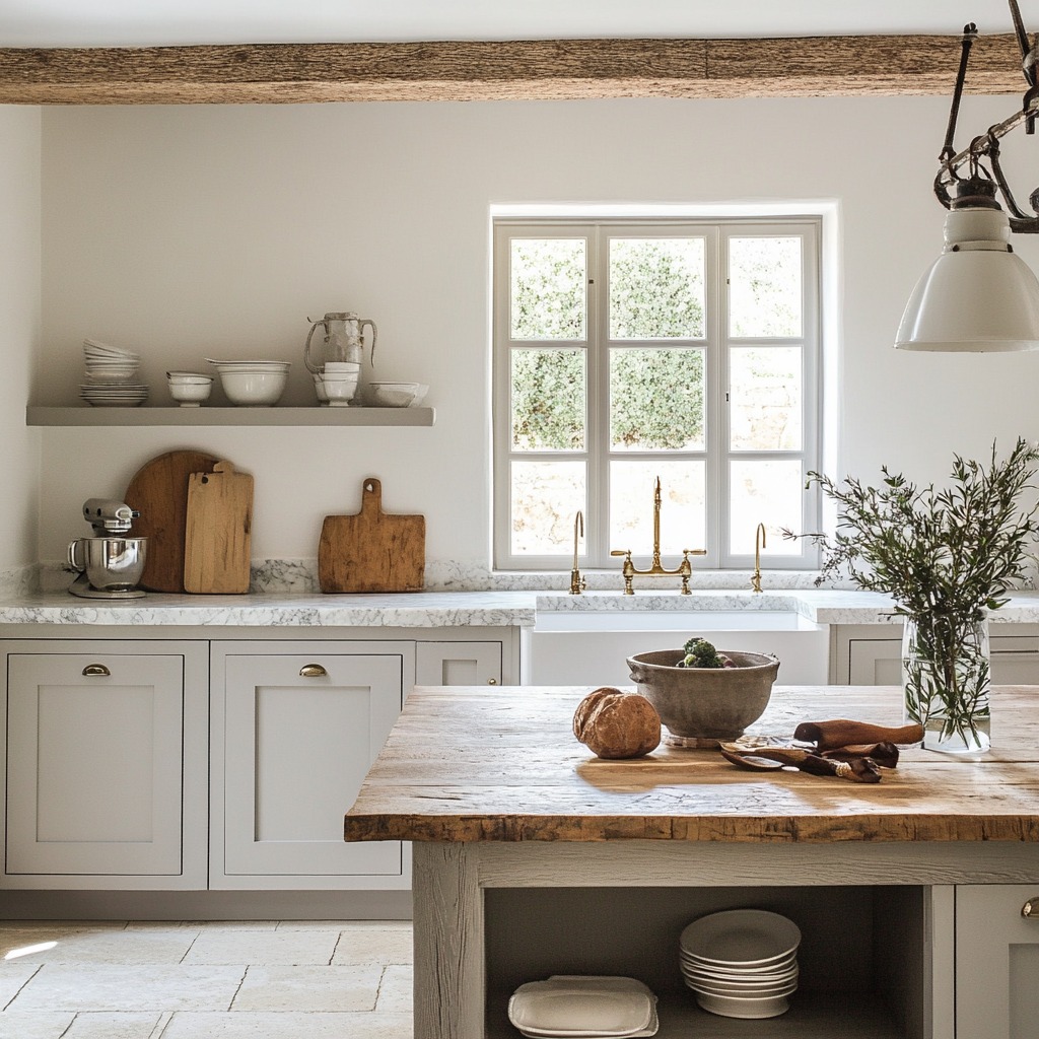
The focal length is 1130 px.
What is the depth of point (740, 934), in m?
1.84
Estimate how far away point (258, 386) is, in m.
3.88
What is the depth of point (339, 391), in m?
3.89
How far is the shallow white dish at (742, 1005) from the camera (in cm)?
175.9
